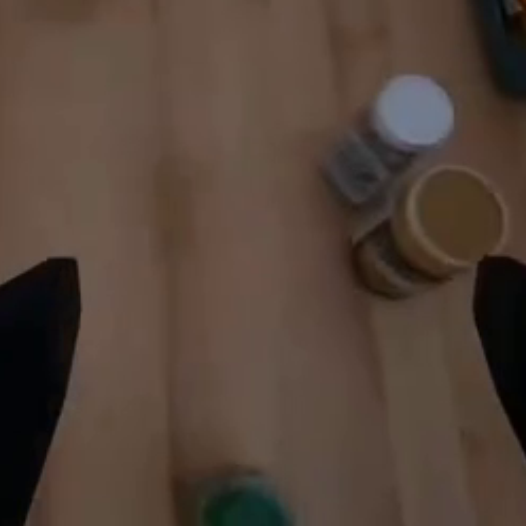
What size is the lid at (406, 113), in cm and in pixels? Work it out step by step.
Physical span ~ 4.8 cm
Edge pixels: (372, 113), (452, 113)
Apparent span = 452 - 372 = 80 px
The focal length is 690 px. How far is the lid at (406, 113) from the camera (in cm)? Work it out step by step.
Depth = focal length * physical span / apparent span = 690 * 4.8 / 80 = 41.4 cm
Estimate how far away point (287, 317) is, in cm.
45.1
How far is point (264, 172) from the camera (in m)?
0.485
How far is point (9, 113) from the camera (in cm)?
47.2
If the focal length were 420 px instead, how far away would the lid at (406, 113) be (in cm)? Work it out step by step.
Depth = focal length * physical span / apparent span = 420 * 4.8 / 80 = 25.2 cm
